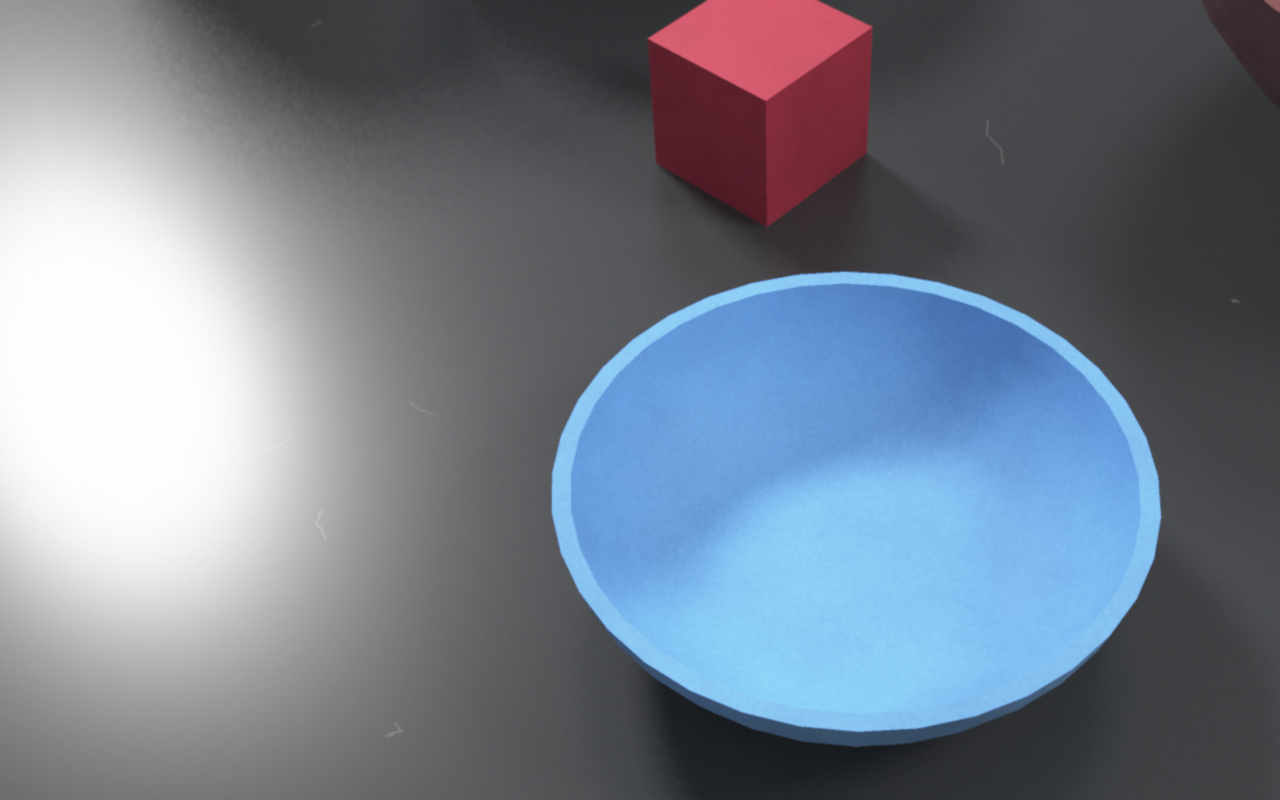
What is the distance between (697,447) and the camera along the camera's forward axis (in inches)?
12.29

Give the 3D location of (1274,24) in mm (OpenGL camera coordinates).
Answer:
(111, 66, -311)

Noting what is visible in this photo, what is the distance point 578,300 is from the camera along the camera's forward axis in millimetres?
352

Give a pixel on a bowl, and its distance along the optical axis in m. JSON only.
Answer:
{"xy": [855, 507], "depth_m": 0.306}

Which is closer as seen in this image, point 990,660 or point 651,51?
point 990,660

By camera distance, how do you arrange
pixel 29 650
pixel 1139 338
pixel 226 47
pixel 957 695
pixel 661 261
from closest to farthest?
pixel 957 695, pixel 29 650, pixel 1139 338, pixel 661 261, pixel 226 47

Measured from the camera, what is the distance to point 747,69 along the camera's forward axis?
1.143 feet

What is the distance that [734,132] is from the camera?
354mm

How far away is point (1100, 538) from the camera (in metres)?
0.28

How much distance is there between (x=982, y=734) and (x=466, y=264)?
14.6 centimetres

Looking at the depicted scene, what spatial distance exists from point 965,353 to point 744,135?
0.231ft

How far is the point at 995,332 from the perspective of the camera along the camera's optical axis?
1.008ft

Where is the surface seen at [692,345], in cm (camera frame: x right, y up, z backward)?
(0.9, 1.0, -31.2)

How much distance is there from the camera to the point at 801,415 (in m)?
0.32

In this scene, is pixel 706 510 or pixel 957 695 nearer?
pixel 957 695

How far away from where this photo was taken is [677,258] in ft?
1.18

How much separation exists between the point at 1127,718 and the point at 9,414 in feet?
0.70
